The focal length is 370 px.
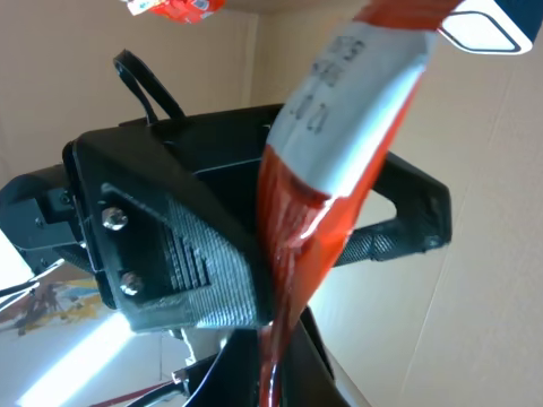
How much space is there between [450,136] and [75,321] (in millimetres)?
2545

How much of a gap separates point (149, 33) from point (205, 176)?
36.72 inches

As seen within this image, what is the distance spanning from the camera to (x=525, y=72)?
1.395ft

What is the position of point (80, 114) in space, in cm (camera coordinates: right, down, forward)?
(-47.1, -22.0, 90.3)

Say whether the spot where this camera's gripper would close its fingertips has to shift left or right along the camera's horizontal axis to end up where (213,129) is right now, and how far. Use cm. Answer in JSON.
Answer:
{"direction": "left", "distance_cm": 2.1}

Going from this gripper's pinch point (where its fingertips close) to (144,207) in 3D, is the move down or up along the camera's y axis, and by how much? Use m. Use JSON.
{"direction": "up", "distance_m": 0.033}

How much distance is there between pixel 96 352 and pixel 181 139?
8.459ft

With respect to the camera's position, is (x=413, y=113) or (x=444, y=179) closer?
(x=444, y=179)

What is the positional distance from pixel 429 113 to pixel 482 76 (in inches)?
3.51

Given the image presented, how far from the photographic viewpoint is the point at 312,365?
0.219 ft

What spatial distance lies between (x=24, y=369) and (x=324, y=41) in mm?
2521

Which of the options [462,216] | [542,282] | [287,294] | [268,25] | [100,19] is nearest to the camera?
[287,294]

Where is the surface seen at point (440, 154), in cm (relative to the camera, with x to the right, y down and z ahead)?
(24.7, -7.2, 53.5)

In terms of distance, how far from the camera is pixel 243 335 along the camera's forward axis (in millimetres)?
78

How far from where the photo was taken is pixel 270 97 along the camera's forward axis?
1.000 m

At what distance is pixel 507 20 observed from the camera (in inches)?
12.99

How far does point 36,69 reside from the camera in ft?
2.723

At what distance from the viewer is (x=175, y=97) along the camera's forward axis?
1.002 metres

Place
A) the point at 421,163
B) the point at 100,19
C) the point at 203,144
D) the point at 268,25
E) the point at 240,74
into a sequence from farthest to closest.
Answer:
1. the point at 240,74
2. the point at 268,25
3. the point at 100,19
4. the point at 421,163
5. the point at 203,144

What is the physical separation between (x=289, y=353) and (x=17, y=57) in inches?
39.10

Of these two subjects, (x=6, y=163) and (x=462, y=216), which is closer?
(x=462, y=216)

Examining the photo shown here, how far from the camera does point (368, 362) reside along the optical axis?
0.704 m

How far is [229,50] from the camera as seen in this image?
3.385 feet

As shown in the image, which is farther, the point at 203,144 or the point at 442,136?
the point at 442,136

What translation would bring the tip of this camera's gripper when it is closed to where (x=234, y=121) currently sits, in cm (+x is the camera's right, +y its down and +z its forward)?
(-1.3, -6.5, 4.6)

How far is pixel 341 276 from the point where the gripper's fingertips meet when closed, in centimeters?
68.9

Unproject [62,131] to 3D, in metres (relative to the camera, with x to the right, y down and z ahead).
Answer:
(-0.513, -0.177, 0.896)
